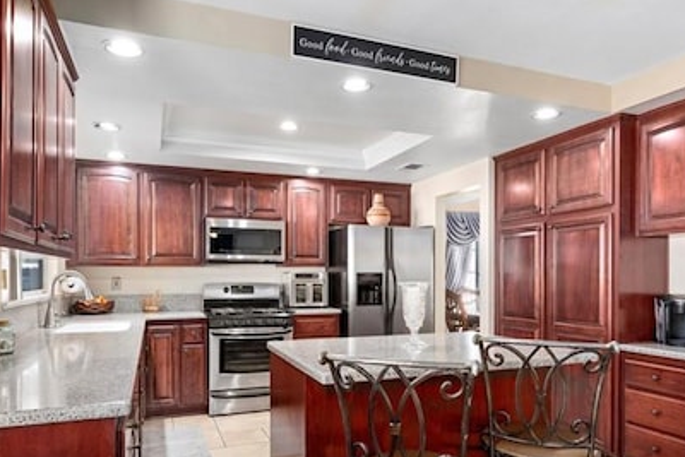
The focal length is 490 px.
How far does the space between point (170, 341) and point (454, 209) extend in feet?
15.9

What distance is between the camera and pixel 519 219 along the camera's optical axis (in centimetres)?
410

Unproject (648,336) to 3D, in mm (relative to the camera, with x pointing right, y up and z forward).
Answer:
(2076, -740, 3239)

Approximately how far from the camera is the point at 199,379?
4384mm

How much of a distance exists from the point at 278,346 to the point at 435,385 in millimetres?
776

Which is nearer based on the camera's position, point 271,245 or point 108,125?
point 108,125

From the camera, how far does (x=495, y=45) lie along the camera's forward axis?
2729 mm

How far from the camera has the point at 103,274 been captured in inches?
189

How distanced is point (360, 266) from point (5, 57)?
376 cm

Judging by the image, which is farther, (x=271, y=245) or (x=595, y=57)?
(x=271, y=245)

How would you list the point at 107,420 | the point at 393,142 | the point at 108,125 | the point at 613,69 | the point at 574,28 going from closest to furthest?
the point at 107,420
the point at 574,28
the point at 613,69
the point at 108,125
the point at 393,142

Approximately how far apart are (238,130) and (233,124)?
18cm

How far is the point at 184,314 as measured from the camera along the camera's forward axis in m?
4.62

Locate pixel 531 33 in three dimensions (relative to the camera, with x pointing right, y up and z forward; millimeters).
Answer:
(964, 977, 2607)

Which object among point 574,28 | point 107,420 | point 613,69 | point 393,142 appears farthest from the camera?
point 393,142

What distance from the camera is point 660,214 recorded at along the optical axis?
309cm

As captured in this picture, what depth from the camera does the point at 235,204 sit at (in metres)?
5.00

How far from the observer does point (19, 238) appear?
1.55m

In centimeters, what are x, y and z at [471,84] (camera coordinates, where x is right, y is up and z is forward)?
(73, 80, 288)

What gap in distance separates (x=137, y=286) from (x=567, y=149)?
4.07 meters

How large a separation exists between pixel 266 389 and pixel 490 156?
2932 mm

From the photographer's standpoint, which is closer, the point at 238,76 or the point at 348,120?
the point at 238,76

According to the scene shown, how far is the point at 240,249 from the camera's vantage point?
491 cm
